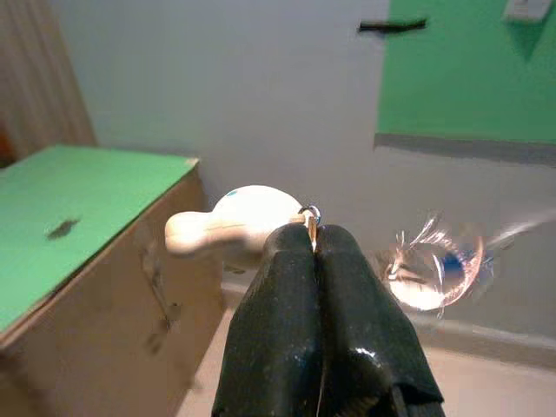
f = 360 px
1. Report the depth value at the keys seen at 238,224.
0.108 meters
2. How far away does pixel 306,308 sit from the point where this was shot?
0.061 meters
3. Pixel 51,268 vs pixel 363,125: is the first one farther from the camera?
No
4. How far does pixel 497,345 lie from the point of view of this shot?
0.856 meters
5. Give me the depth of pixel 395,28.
0.554 meters
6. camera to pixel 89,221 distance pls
0.584 meters
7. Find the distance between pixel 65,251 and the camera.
0.531 meters
